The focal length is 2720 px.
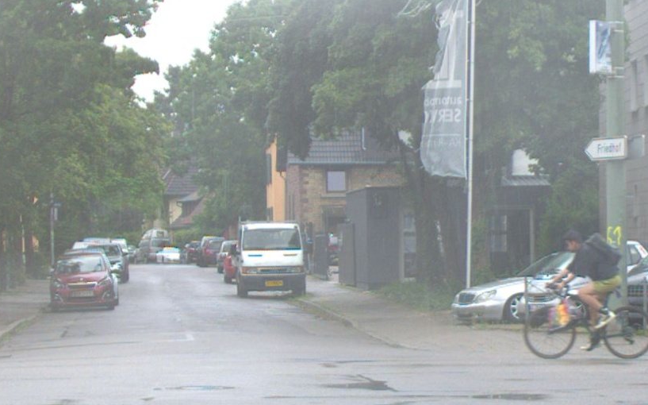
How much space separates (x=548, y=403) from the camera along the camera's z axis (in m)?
25.4

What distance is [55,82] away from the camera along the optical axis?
2701 inches

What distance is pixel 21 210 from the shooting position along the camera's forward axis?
73.3 m

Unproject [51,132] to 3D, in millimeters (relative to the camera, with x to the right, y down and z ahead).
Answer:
(-6631, -1702, 66249)

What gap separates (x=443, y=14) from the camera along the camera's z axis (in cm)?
5816

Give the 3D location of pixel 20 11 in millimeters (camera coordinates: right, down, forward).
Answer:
(-7258, -4528, 65052)

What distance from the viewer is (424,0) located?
2313 inches

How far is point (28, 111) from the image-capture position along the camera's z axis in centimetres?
6767

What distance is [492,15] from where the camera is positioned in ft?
183

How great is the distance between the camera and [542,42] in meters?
57.5

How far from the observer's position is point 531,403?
2540cm
